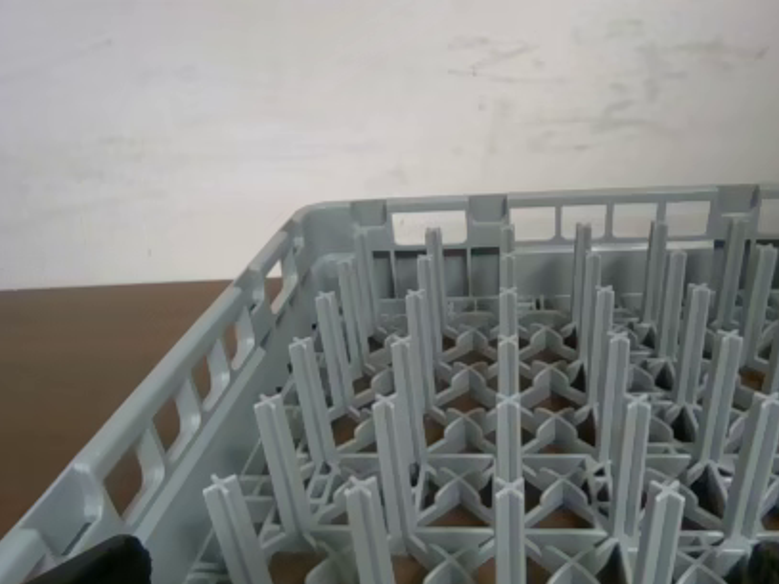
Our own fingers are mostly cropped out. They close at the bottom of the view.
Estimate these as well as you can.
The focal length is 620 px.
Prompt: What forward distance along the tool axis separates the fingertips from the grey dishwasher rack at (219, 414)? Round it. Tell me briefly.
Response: Estimated 9 inches.

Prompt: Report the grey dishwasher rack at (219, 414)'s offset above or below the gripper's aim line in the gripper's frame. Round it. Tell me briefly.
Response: Shift 4 inches down.

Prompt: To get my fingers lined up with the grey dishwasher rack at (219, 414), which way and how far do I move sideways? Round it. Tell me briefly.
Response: It comes to 5 inches to the left.

